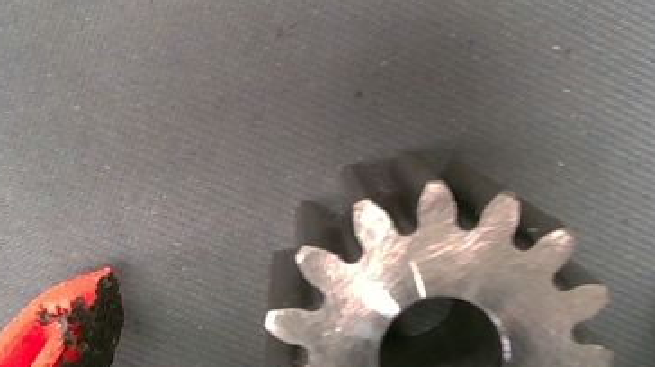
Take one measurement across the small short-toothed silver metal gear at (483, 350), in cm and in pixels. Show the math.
Real span: about 3.6 cm
Opposite edges: (306, 350), (607, 350)
Apparent span = 607 - 306 = 301 px
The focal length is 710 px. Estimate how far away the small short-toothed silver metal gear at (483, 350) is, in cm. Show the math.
Distance = focal length * real span / apparent span = 710 * 3.6 / 301 = 8.5 cm
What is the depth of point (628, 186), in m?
0.108
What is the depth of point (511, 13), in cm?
10.3
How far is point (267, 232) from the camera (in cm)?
10.5
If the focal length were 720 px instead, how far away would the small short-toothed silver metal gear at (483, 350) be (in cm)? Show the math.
Distance = focal length * real span / apparent span = 720 * 3.6 / 301 = 8.6 cm
